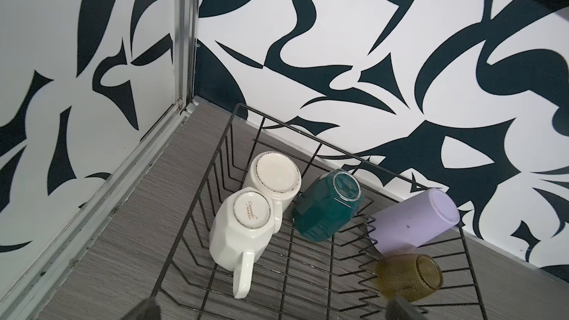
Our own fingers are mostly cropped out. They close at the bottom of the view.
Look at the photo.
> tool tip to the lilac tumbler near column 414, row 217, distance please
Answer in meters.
Approximately 0.371 meters.
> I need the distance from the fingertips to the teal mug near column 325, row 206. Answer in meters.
Approximately 0.261 meters.
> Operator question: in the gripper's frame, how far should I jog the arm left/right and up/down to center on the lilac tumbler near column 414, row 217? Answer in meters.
Right by 0.237 meters, then down by 0.135 meters.
